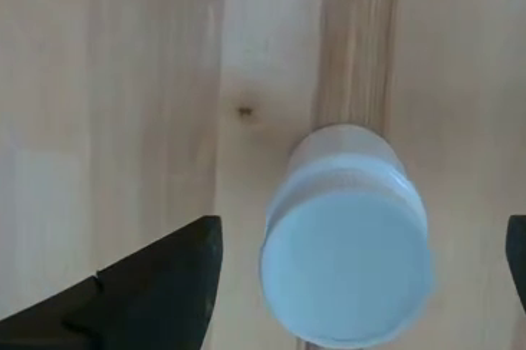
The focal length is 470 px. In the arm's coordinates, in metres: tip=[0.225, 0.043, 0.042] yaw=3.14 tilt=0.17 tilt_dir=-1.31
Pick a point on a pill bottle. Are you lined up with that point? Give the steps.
Pill bottle: at (345, 254)
Where the gripper would land: (376, 242)
Gap right in the picture: about -0.007 m
Gap up in the picture: about 0.004 m
Picture right, in the arm's axes = (cos(yaw), sin(yaw)) = (cos(3.14), sin(3.14)) = (-1.000, 0.002)
Picture up, in the arm's axes = (-sin(yaw), cos(yaw)) = (-0.002, -1.000)
Move = gap right * picture right + gap up * picture up = -0.007 * (-1.000, 0.002) + 0.004 * (-0.002, -1.000) = (0.007, -0.004) m
New position = tip + move = (0.225, 0.043) + (0.007, -0.004) = (0.232, 0.039) m
Distance to move = sqrt(0.007^2 + (-0.004)^2) = 0.008 m
Lined up (within 0.02 m)? 0.008 < 0.02, so yes
